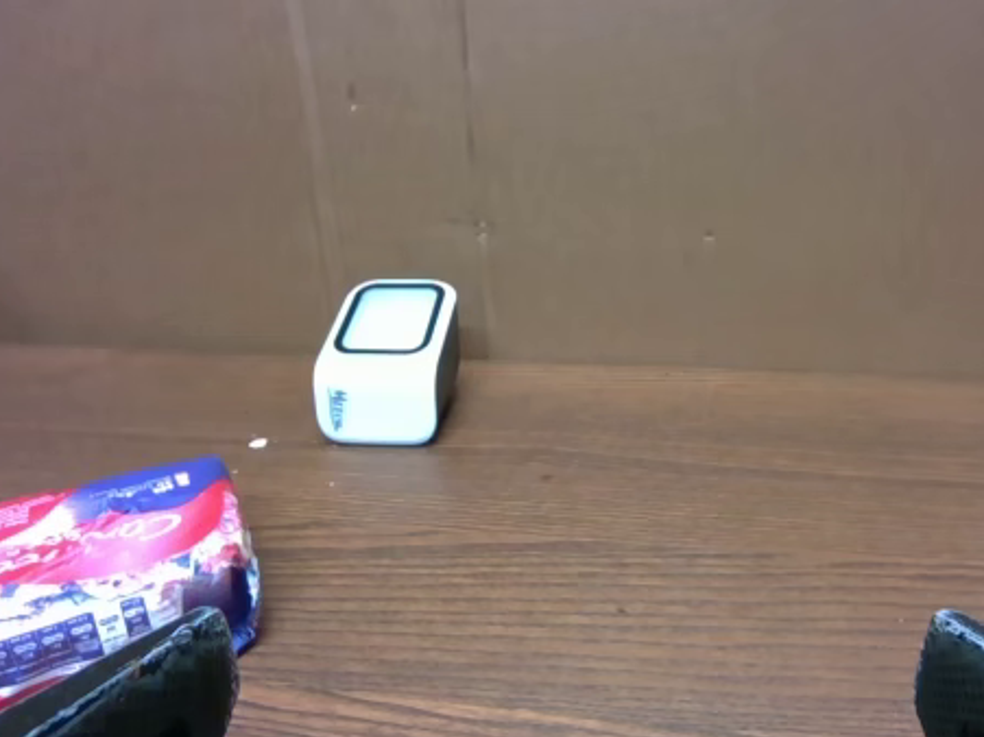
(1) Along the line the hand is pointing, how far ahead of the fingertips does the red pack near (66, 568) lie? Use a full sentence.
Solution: Measured along the approach axis, the fingertips are short of the red pack near (66, 568) by 17.3 cm.
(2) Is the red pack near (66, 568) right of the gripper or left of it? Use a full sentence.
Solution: The red pack near (66, 568) lies to the gripper's left.
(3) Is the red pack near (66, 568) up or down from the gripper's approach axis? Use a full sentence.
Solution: In the tool frame, pointing straight at the red pack near (66, 568) requires the gripper to move down.
